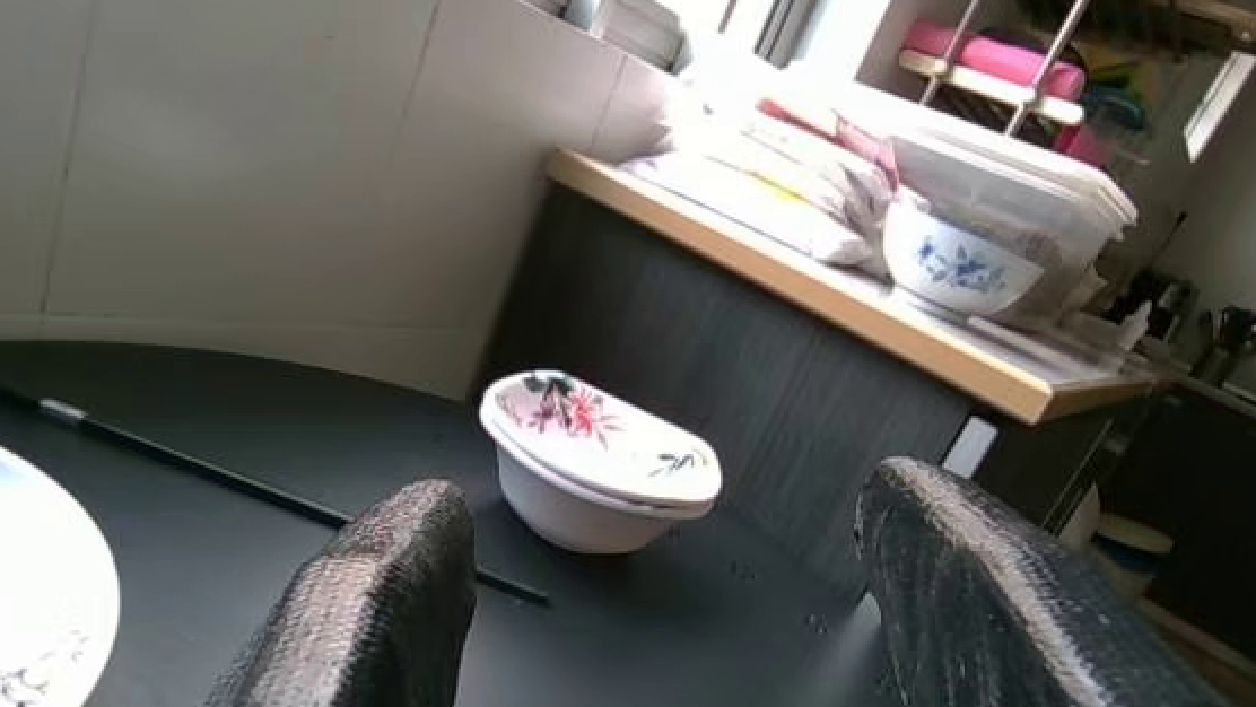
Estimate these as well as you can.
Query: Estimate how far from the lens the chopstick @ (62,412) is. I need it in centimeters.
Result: Close to 41.6 centimeters.
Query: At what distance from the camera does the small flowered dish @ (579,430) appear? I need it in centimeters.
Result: About 56.3 centimeters from the camera.
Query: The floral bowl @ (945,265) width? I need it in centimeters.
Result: Looks like 5.2 centimeters.
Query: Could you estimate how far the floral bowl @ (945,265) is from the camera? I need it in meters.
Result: Depth: 0.632 meters.
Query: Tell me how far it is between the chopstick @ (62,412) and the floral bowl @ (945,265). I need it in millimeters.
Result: Roughly 545 millimeters in a straight line.
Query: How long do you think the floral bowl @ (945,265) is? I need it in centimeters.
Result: About 10.5 centimeters.
